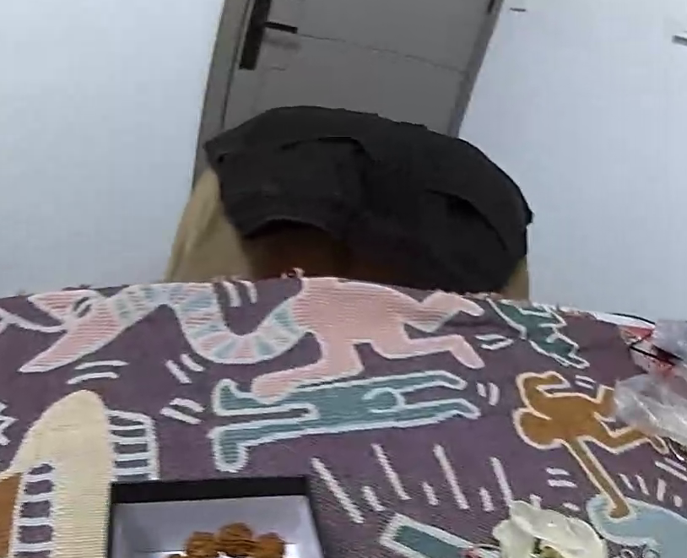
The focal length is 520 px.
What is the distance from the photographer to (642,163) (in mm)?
1080

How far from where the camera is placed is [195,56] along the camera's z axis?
58.16 inches

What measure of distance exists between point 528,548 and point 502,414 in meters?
0.162

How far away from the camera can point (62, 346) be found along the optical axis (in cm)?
40.5

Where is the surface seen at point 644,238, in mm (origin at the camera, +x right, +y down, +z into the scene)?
(679, -130, 1064)

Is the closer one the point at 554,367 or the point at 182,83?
the point at 554,367

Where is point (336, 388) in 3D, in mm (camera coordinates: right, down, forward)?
(-6, 89, 418)

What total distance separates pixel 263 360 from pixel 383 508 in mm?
178

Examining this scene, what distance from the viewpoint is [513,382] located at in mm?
478

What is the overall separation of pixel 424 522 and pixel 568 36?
1491mm

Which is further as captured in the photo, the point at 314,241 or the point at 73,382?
the point at 314,241

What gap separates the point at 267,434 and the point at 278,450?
1.7 cm

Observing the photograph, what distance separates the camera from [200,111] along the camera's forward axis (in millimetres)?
1568

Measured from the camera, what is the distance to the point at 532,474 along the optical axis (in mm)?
362

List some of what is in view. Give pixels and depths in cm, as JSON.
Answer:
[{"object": "black box", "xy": [217, 492], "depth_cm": 24.0}, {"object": "patterned purple cloth", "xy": [419, 446], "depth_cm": 37.1}]

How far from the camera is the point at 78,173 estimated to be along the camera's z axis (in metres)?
1.509

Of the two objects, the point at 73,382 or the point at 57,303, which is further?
the point at 57,303

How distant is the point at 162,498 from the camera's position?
9.09 inches
